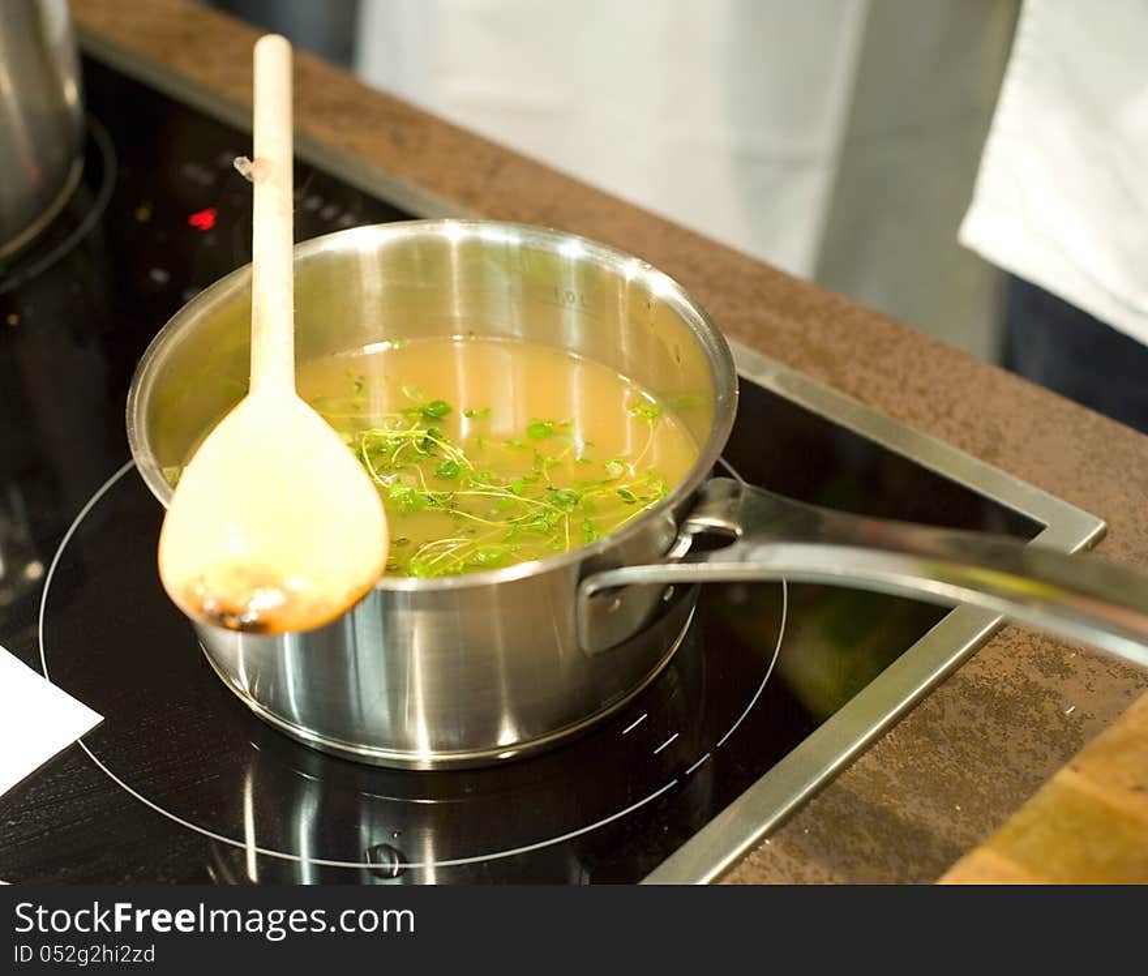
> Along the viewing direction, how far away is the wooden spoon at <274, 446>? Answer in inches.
25 in
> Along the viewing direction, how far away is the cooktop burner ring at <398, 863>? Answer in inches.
25 in
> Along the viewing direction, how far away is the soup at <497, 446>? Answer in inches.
29 in
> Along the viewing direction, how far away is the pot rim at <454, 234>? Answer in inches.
29 in
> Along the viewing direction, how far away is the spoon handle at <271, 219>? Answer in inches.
27 in
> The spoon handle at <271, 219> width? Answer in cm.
1 cm
